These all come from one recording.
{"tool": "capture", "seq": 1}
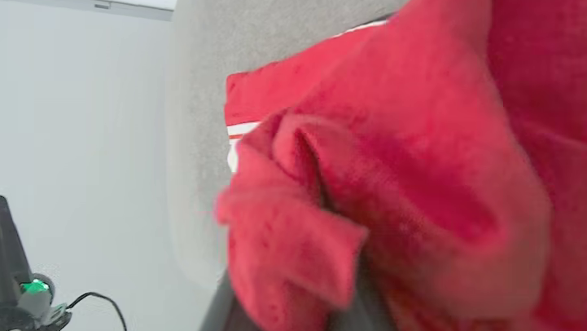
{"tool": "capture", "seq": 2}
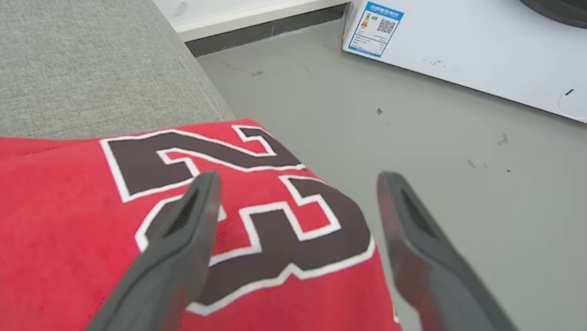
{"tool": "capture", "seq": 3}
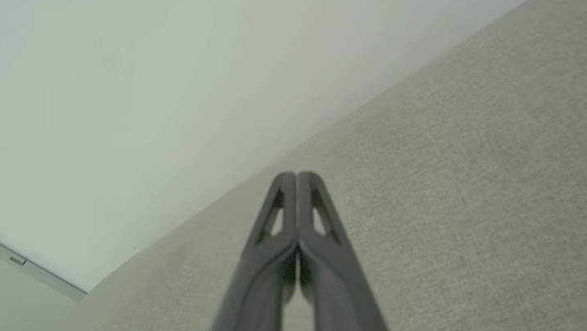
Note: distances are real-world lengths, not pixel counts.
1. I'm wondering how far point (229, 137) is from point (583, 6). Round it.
About 57 centimetres
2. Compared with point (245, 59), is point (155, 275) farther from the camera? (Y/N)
N
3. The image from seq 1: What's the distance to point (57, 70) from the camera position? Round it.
About 99 centimetres
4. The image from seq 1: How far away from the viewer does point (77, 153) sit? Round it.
About 100 centimetres
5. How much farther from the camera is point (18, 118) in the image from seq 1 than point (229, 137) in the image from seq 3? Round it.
19 centimetres
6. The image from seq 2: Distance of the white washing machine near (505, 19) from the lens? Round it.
About 75 centimetres
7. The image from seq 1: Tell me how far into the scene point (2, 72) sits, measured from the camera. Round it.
About 93 centimetres
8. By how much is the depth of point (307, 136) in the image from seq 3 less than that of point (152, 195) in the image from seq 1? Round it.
27 centimetres
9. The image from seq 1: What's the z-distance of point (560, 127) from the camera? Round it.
About 12 centimetres
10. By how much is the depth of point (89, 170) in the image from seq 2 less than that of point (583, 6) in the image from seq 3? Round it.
19 centimetres
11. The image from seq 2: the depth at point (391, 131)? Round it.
About 80 centimetres
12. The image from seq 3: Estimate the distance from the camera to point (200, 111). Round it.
About 73 centimetres
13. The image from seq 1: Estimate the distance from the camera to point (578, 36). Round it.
About 11 centimetres
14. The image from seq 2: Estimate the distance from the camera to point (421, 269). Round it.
About 8 centimetres
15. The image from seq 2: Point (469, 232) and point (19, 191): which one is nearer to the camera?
Point (19, 191)
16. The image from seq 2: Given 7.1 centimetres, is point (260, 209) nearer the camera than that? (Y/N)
N
